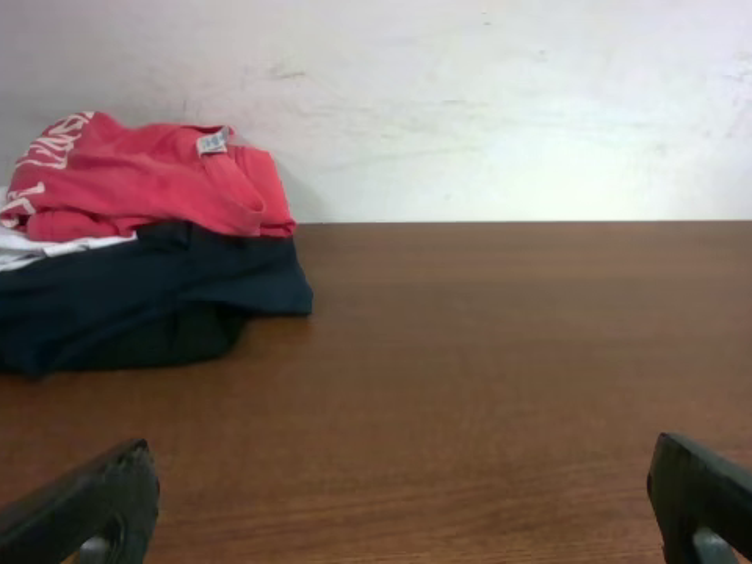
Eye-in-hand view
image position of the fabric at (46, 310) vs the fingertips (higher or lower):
higher
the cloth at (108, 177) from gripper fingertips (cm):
39
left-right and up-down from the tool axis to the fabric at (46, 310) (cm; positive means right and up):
[-25, -10]
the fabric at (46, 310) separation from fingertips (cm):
35
